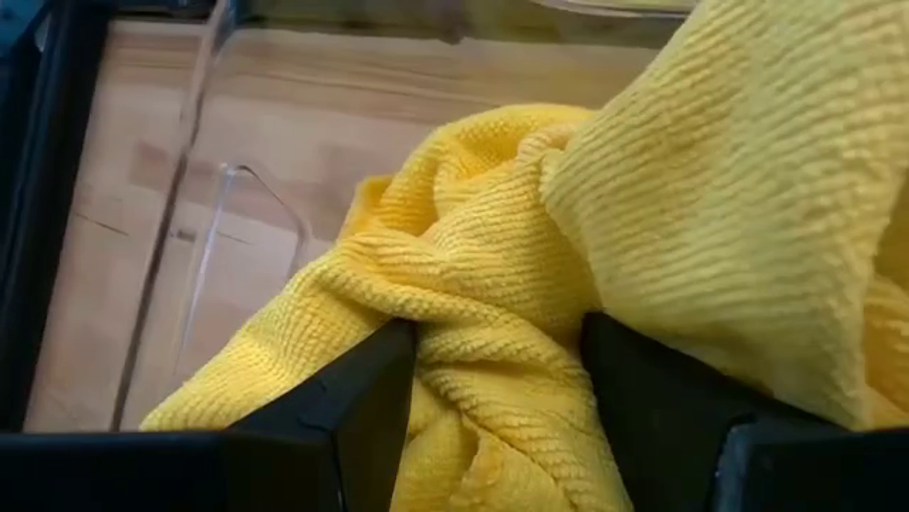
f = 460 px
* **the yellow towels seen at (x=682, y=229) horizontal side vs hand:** right
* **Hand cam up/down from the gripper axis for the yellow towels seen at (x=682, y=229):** up
